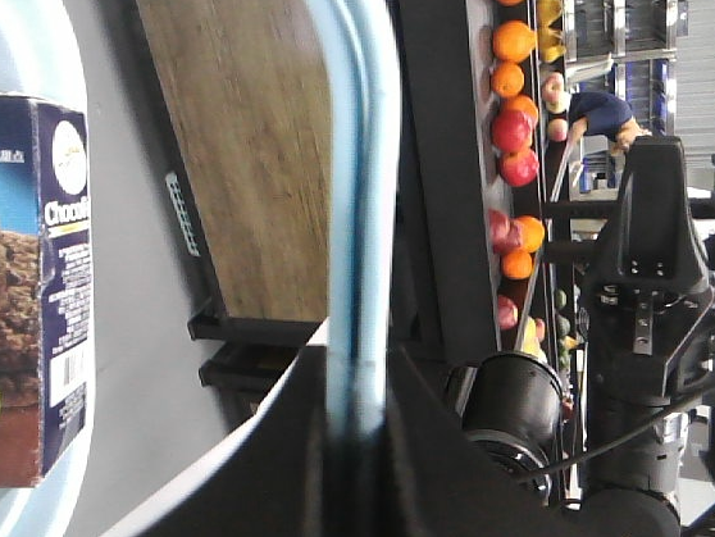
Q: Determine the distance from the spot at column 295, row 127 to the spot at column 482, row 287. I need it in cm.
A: About 41.1 cm
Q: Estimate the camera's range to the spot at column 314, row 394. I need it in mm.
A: About 92 mm
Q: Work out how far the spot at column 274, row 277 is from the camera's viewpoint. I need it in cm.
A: About 122.8 cm
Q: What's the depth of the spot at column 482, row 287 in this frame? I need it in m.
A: About 1.042 m
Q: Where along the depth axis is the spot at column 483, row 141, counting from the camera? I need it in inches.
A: About 39.1 in
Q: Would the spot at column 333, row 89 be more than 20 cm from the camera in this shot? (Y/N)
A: N
